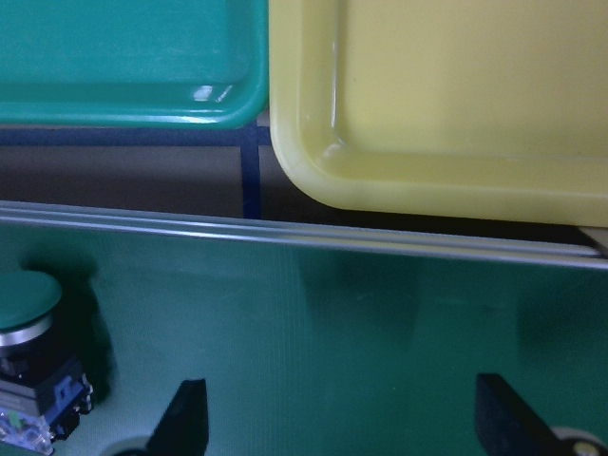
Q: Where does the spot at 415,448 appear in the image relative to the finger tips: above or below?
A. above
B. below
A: B. below
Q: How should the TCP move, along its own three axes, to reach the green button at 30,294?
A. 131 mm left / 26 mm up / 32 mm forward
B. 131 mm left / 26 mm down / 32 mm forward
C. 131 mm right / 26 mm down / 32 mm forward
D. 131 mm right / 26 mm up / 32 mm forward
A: A. 131 mm left / 26 mm up / 32 mm forward
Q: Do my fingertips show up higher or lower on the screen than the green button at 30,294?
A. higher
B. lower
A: B. lower
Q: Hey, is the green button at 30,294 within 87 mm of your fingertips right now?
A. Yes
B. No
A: B. No
